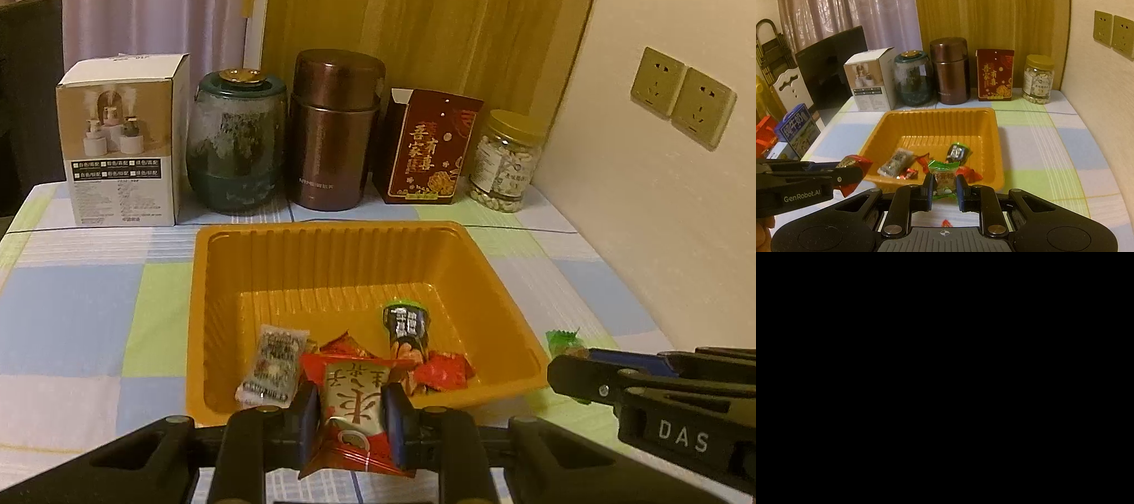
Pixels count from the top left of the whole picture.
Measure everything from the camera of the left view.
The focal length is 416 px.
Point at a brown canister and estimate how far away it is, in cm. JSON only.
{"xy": [337, 134], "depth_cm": 46.7}
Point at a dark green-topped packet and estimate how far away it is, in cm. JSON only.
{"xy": [407, 325], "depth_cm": 37.6}
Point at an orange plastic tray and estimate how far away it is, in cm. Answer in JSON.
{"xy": [342, 250], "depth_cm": 40.8}
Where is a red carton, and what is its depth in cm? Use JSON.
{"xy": [428, 150], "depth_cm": 51.9}
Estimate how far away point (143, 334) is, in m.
0.336
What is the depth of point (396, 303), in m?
0.390
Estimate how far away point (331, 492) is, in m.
0.270
